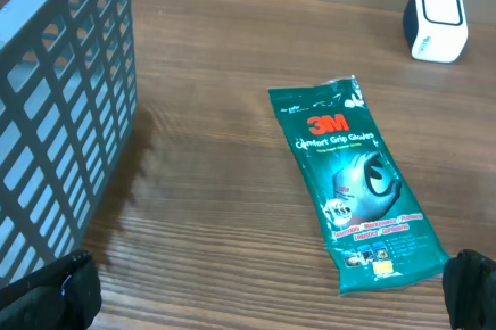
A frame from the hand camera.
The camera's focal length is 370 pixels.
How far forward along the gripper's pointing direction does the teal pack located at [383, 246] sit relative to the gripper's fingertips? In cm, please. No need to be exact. About 23cm.
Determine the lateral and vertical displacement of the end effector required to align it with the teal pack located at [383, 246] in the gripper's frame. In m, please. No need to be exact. 0.11m right, then 0.20m down.
